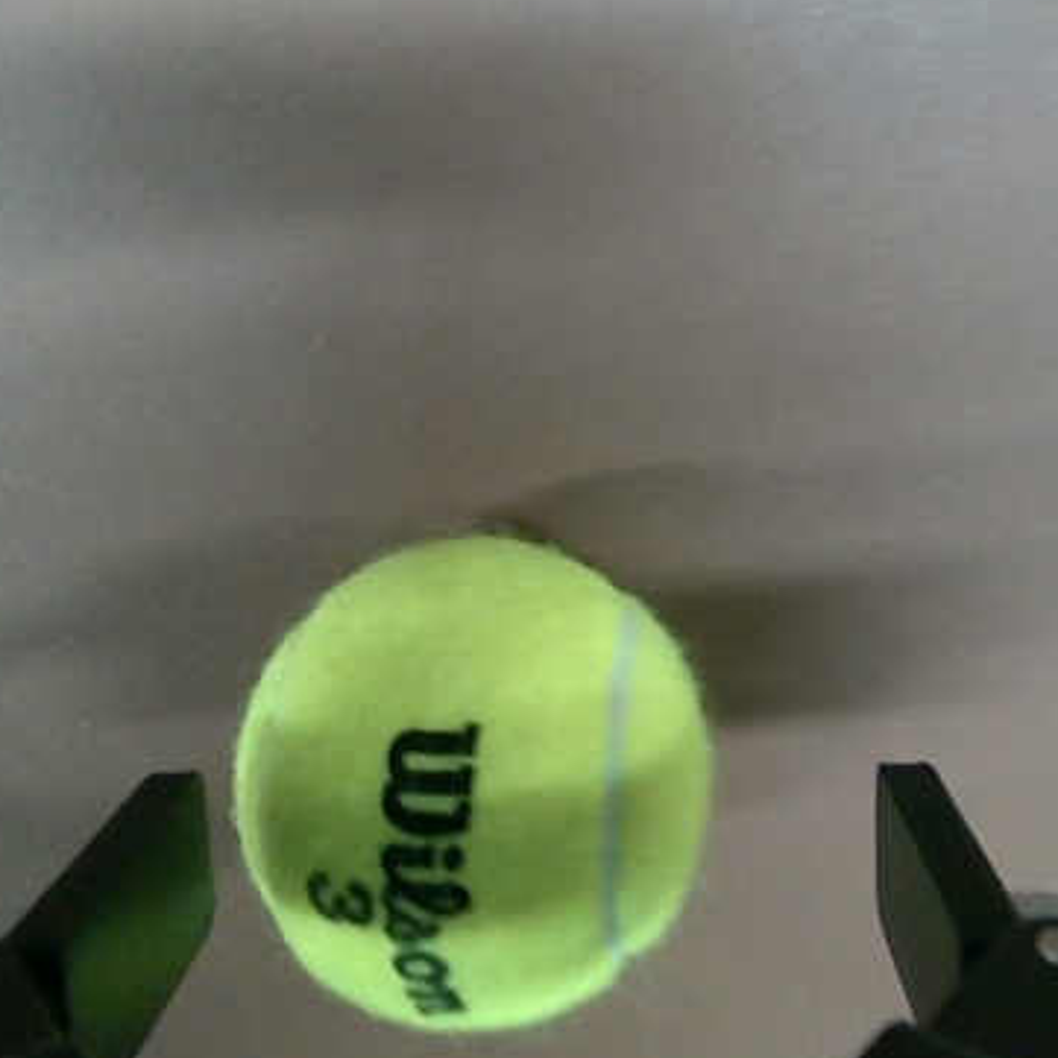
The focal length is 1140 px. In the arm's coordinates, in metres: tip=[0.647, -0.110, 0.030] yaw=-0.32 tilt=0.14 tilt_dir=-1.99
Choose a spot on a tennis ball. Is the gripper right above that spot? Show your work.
Tennis ball: at (473, 754)
Spot straight below the gripper: (544, 792)
Offset right in the image ~ -0.007 m
Offset up in the image ~ 0.021 m
Image right, in the arm's axes = (cos(yaw), sin(yaw)) = (cos(-0.32), sin(-0.32)) = (0.949, -0.315)
Image up, in the arm's axes = (-sin(yaw), cos(yaw)) = (0.315, 0.949)
Move = offset right * image right + offset up * image up = -0.007 * (0.949, -0.315) + 0.021 * (0.315, 0.949) = (0.000, 0.022) m
New position = tip + move = (0.647, -0.110) + (0.000, 0.022) = (0.647, -0.088) m
Distance to move = sqrt(0.000**2 + 0.022**2) = 0.022 m
Lined up (within 0.02 m)? 0.022 >= 0.02, so no
